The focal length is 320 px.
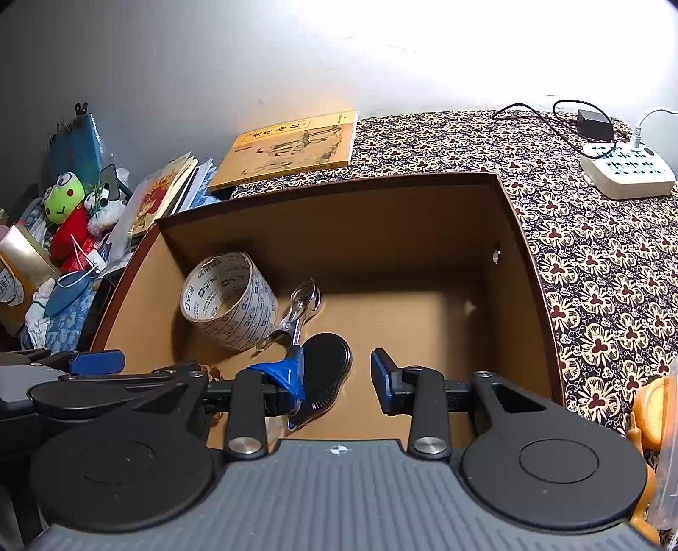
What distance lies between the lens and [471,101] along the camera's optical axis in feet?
1.548

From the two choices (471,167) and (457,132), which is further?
(457,132)

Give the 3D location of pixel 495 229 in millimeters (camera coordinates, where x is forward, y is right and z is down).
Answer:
(218, 118, -36)

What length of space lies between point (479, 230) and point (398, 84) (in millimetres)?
386

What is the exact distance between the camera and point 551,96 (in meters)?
0.413

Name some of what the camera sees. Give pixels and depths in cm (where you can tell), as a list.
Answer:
- dark flowered cloth (593, 263): 24.8 cm
- power strip (626, 171)

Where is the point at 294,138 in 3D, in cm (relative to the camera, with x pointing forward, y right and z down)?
(50.8, -8.0, -24.1)

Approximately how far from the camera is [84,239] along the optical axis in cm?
50.4

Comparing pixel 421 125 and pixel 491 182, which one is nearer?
pixel 491 182

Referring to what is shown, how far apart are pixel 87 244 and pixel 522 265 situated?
28.94 inches

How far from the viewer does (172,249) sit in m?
0.290

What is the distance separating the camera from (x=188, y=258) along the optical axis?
0.308 m

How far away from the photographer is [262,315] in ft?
0.875

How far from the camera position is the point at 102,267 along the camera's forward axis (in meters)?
0.474

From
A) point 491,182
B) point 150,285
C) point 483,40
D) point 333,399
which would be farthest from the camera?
point 483,40

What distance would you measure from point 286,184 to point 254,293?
24.3 cm

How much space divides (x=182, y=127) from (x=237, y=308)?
54.3 centimetres

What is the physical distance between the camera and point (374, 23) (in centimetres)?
38.7
